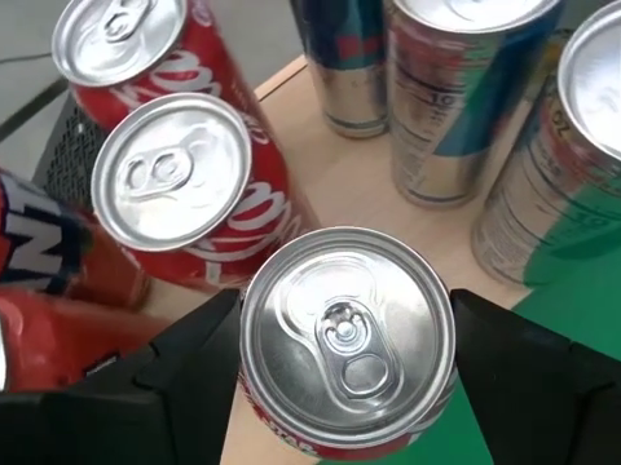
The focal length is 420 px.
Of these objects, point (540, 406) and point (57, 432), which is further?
point (540, 406)

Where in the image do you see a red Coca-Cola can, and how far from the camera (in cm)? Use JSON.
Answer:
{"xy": [342, 337], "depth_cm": 10.3}

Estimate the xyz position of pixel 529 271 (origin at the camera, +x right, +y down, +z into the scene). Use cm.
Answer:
(9.8, 1.8, 18.8)

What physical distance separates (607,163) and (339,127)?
15.9 cm

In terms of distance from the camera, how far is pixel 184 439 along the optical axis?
68mm

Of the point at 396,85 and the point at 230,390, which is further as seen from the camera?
the point at 396,85

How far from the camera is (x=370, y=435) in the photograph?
0.095m

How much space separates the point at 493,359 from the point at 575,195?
0.064 meters

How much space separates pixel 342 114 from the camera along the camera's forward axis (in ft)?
0.764

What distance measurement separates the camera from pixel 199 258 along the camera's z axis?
0.122 meters

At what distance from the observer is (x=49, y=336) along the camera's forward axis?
5.03 inches

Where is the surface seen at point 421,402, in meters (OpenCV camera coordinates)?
(0.025, 0.039, 0.096)

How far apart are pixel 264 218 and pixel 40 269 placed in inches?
4.13

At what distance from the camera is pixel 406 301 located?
10.4 cm

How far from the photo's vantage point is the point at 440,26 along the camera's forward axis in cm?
11.5

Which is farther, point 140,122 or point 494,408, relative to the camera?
point 140,122

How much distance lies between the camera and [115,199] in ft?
0.409

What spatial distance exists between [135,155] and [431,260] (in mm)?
153
